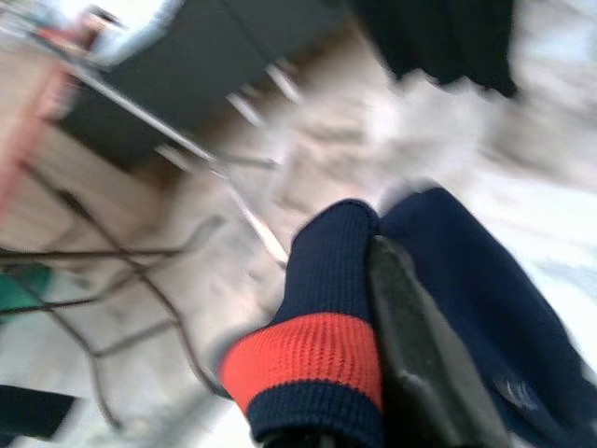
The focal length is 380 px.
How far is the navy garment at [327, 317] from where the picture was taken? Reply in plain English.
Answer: The estimated depth of the navy garment at [327, 317] from the camera is 65 mm.
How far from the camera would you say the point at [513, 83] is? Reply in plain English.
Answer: Seen from the camera, the point at [513, 83] lies at a depth of 864 mm.
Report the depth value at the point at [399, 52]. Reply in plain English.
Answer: Seen from the camera, the point at [399, 52] lies at a depth of 896 mm.
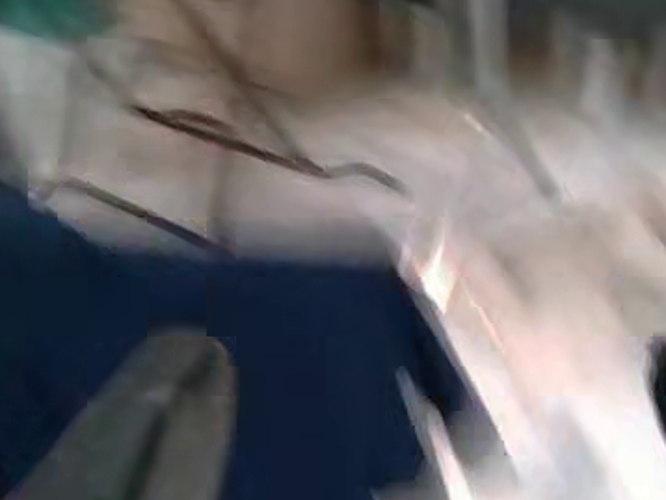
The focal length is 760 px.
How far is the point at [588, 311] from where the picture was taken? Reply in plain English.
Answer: The estimated depth of the point at [588, 311] from the camera is 1097 mm.
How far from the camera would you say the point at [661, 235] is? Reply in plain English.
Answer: Seen from the camera, the point at [661, 235] lies at a depth of 1214 mm.
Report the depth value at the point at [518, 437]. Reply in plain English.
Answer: Seen from the camera, the point at [518, 437] lies at a depth of 943 mm.
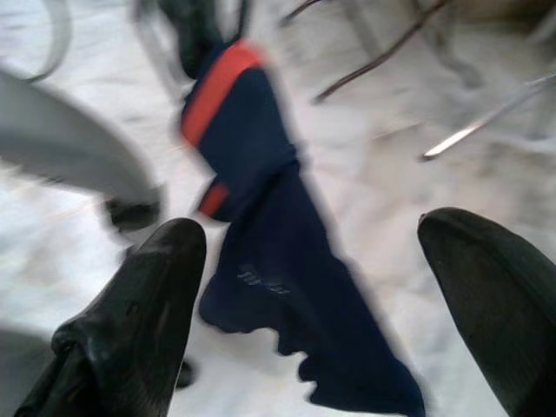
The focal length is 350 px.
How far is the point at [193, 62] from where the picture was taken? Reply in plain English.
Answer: The estimated depth of the point at [193, 62] from the camera is 258 mm.
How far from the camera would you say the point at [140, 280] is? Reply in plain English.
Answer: Seen from the camera, the point at [140, 280] lies at a depth of 66 mm.
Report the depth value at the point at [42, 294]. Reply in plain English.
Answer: Seen from the camera, the point at [42, 294] lies at a depth of 861 mm.
